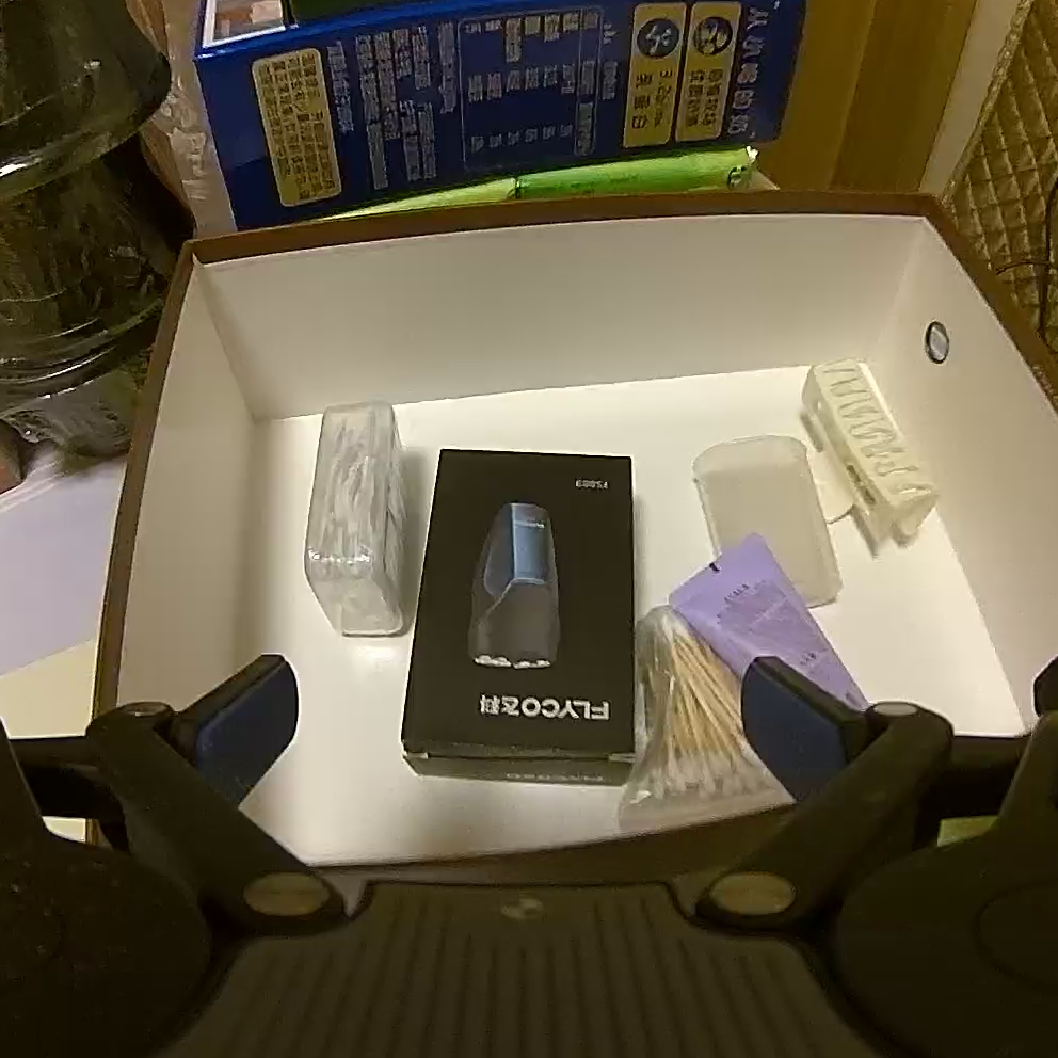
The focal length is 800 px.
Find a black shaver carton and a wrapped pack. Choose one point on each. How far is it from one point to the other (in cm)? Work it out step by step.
Black shaver carton: pixel (527, 618), depth: about 27.9 cm
Wrapped pack: pixel (356, 532), depth: about 29.0 cm
Gap across the image: about 6.9 cm
Depth gap = 29.0 - 27.9 = 1.1 cm
Distance = sqrt(gap across the image^2 + depth gap^2) = sqrt(6.9^2 + 1.1^2) = 7.0 cm
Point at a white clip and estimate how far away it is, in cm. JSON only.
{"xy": [868, 447], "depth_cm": 33.0}
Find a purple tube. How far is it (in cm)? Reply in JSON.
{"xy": [772, 628], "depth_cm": 28.8}
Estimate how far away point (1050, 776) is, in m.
0.072
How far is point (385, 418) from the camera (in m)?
0.323
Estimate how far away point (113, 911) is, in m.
0.053
